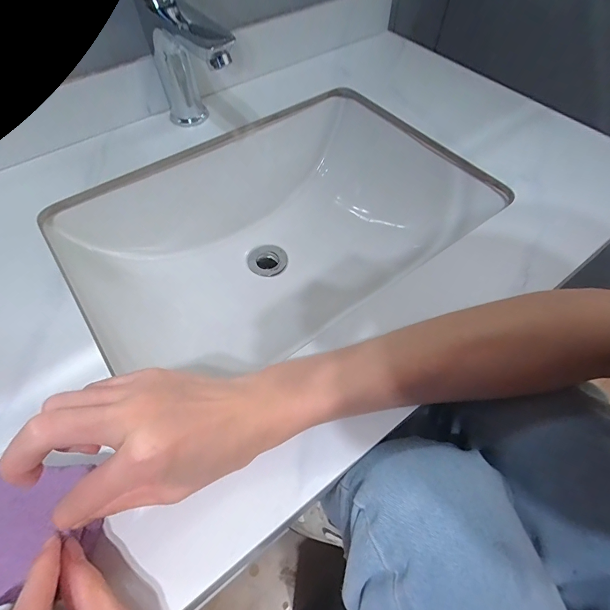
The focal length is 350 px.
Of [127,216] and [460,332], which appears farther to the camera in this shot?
[127,216]

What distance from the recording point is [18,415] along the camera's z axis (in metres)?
0.259

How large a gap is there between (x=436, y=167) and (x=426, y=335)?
29.9 cm

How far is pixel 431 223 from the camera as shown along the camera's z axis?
1.471 feet

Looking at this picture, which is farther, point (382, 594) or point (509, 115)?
point (509, 115)

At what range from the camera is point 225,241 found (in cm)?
52.7

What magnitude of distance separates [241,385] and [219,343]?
0.642 ft

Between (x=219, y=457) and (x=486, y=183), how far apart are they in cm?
40.6

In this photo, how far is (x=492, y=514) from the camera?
21.7 cm

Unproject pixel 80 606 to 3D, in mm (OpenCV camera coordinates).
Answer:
(-112, 151, 175)

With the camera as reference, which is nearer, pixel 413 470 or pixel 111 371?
pixel 413 470

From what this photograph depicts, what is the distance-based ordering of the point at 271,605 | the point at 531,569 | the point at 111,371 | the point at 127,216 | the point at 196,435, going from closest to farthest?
the point at 196,435 → the point at 531,569 → the point at 111,371 → the point at 127,216 → the point at 271,605

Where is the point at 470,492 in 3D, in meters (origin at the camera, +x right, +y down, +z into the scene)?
(0.104, 0.118, 0.220)

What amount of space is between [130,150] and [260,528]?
1.422ft

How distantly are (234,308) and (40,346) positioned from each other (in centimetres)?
22.2

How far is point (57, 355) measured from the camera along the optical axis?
28.7 cm

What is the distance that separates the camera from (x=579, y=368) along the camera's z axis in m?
0.230

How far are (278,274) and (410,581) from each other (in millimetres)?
388

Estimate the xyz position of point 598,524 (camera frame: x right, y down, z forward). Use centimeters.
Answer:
(20.5, 15.4, 24.5)

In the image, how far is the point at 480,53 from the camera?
1.497 feet

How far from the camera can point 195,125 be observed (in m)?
0.459

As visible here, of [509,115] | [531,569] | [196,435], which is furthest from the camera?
[509,115]

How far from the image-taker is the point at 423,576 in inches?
8.05
